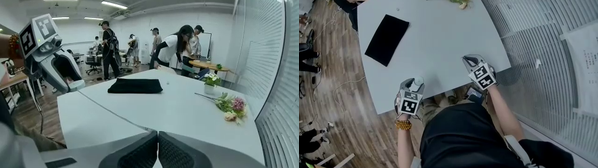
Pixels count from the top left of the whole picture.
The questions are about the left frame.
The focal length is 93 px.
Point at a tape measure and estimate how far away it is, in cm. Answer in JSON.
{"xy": [77, 87], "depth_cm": 18.7}
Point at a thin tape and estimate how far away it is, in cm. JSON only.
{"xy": [113, 112], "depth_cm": 38.3}
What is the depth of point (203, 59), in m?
3.206
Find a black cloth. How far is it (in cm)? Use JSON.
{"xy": [135, 86], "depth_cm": 62.8}
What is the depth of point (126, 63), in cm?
447.2
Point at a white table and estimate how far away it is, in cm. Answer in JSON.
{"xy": [205, 118], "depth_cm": 38.1}
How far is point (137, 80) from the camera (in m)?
0.743
